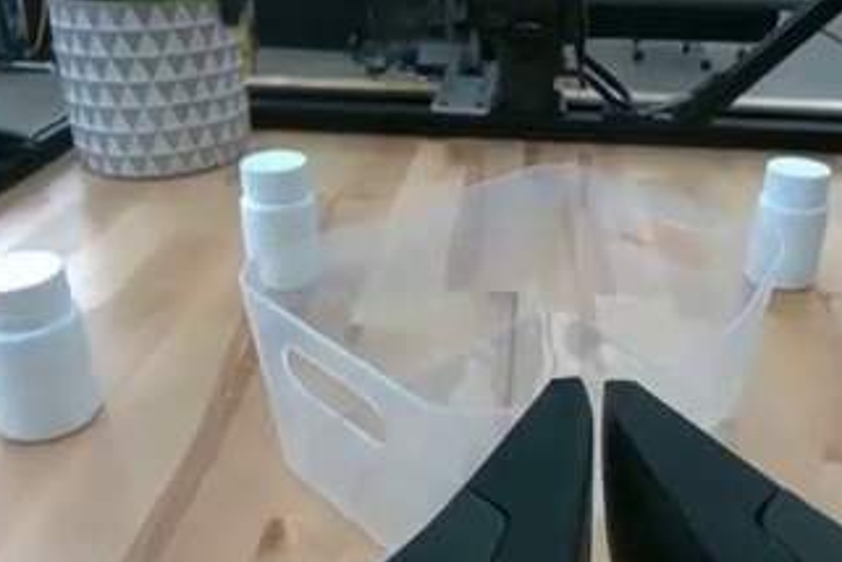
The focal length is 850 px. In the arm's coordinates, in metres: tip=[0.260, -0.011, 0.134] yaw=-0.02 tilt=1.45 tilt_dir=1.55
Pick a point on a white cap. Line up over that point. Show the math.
White cap: pixel (19, 298)
Where the gripper would land: below the image
Gap right in the image ≈ -0.201 m
Gap up in the image ≈ 0.198 m
Image right, in the arm's axes = (cos(yaw), sin(yaw)) = (cos(-0.02), sin(-0.02)) = (1.000, -0.020)
Image up, in the arm's axes = (-sin(yaw), cos(yaw)) = (0.020, 1.000)
Move = gap right × image right + gap up × image up = -0.201 × (1.000, -0.020) + 0.198 × (0.020, 1.000) = (-0.197, 0.202) m
New position = tip + move = (0.260, -0.011) + (-0.197, 0.202) = (0.063, 0.191) m
Length of the move = √((-0.197)² + 0.202²) = 0.282 m
Lined up already (within 0.02 m)? 0.282 ≥ 0.02, so no
